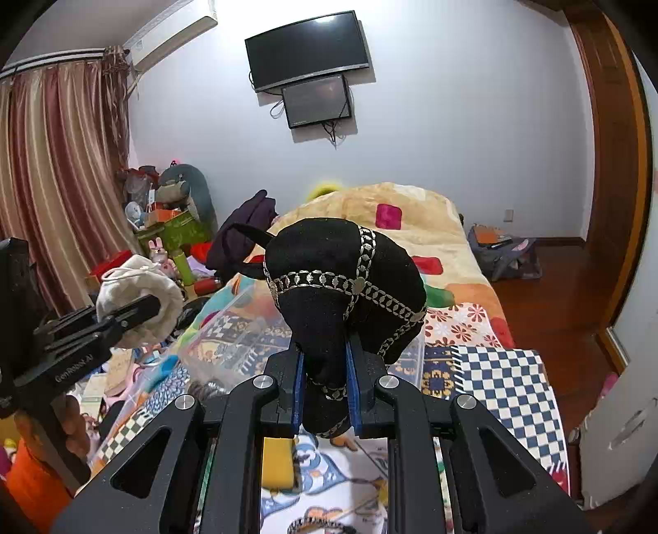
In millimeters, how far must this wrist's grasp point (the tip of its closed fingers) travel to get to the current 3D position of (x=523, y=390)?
277

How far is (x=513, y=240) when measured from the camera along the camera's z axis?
1143 millimetres

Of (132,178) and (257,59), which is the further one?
(132,178)

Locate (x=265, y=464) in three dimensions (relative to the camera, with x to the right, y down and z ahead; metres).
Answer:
(-0.047, 0.161, 0.164)

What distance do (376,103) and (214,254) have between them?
1236 mm

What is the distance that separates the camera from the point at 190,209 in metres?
1.640

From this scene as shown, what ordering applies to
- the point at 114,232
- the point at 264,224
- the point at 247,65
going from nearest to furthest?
the point at 264,224, the point at 247,65, the point at 114,232

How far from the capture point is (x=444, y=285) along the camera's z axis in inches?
20.20

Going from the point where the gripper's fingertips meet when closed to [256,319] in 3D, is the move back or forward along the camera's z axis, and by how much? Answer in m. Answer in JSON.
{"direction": "forward", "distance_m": 0.256}

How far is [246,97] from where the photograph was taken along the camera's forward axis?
1.338 m

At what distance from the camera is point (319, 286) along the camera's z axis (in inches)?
3.98

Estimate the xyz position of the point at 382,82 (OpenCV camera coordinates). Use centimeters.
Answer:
(35.7, -112.2, 116.3)

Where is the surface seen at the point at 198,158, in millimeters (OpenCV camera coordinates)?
(-927, -863, 1621)

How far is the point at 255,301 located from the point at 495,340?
1.354ft

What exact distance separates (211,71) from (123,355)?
1812 millimetres

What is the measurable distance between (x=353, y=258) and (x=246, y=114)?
175.6 cm

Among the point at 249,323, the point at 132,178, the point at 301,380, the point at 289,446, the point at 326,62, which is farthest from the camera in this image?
the point at 132,178

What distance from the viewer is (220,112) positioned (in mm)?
1415

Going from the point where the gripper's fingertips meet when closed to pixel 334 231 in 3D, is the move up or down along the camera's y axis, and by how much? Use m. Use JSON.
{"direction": "up", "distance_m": 0.054}

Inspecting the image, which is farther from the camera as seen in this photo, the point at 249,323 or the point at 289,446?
the point at 249,323

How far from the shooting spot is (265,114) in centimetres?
139.3

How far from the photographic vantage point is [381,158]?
1429mm

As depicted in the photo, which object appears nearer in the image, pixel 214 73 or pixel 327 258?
pixel 327 258

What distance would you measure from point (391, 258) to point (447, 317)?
36.8cm

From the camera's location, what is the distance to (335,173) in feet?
5.052

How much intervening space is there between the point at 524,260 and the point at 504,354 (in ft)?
4.259

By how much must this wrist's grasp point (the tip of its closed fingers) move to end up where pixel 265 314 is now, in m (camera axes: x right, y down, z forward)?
(-0.091, 0.030, 0.263)
